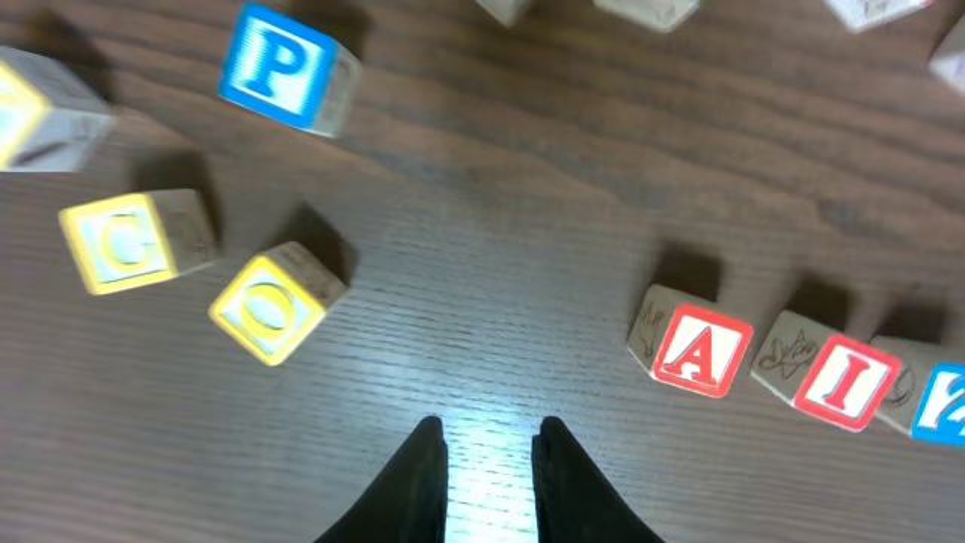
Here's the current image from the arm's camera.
Input: With x increasing rightward in the image, would sorting the list [the yellow block @ 115,234, the blue block @ 940,421] by ascending x leave it unchanged?
Output: yes
Input: Exchanging the yellow block @ 115,234 with the blue block @ 940,421, does the yellow block @ 115,234 travel toward the image's left or right side?
Output: right
